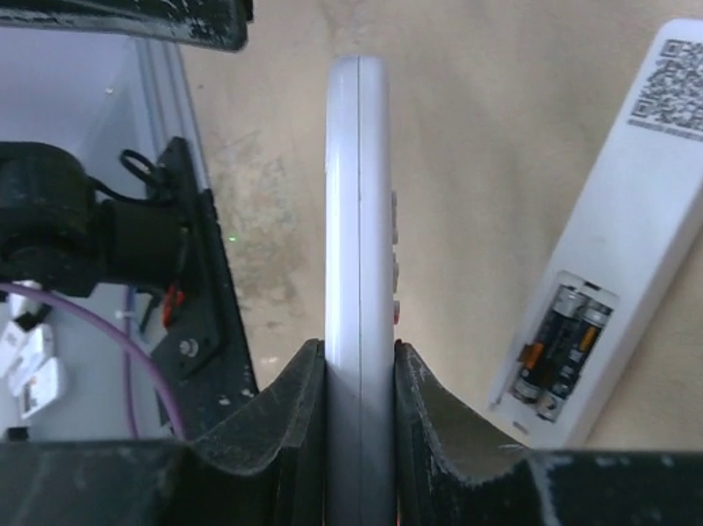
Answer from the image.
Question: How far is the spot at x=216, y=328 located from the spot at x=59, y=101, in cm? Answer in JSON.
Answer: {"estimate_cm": 41.7}

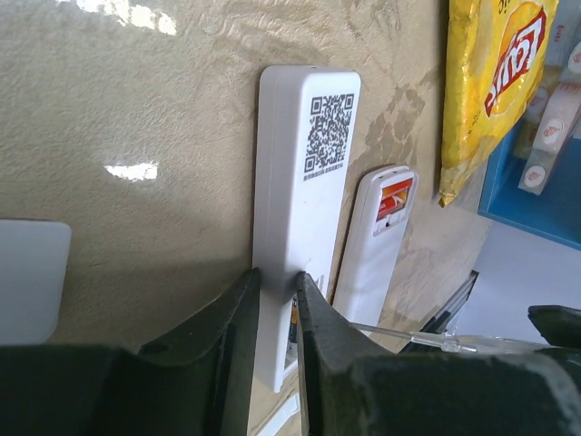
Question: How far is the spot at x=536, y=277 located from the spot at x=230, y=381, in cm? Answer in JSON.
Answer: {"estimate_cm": 81.1}

